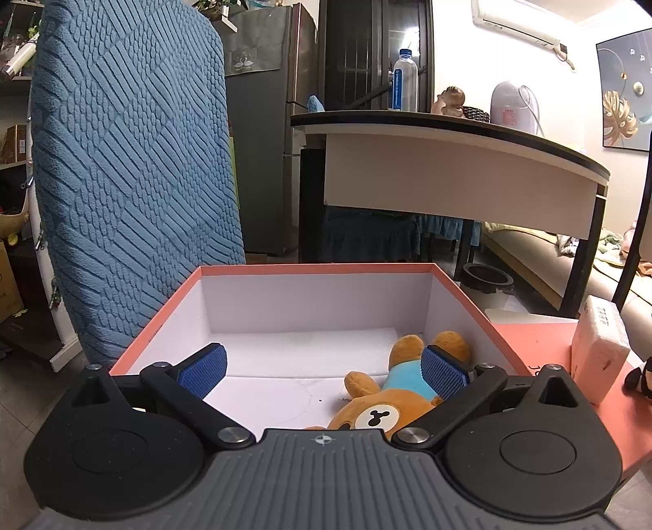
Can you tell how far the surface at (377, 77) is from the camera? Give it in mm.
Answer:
About 2045 millimetres.
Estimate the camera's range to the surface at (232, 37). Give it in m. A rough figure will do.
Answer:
Close to 1.49 metres.
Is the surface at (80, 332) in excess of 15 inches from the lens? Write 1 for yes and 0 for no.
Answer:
0
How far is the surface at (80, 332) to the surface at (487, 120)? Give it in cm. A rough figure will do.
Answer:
Approximately 76 centimetres.
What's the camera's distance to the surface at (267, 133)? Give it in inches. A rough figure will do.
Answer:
I'd estimate 65 inches.
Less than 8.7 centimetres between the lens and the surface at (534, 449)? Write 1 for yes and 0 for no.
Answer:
1
